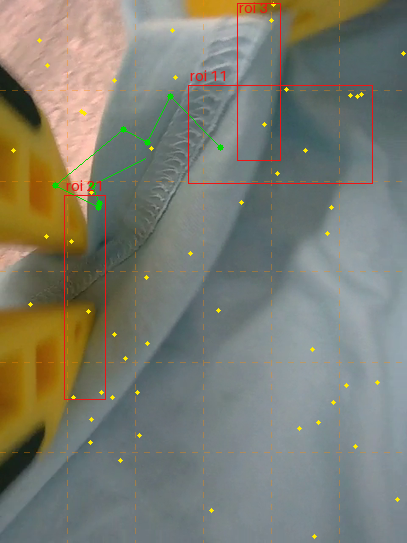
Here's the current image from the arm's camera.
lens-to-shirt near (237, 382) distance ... 9.4 centimeters
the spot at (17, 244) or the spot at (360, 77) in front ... The spot at (17, 244)
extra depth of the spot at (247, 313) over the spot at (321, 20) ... 2.4 centimeters
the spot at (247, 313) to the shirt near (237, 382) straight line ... 2.0 centimeters
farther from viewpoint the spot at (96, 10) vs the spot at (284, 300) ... The spot at (96, 10)
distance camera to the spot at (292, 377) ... 9.3 centimeters
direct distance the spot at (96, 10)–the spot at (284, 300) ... 12.5 centimeters
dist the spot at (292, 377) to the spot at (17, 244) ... 7.8 centimeters
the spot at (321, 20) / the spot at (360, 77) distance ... 3.7 centimeters
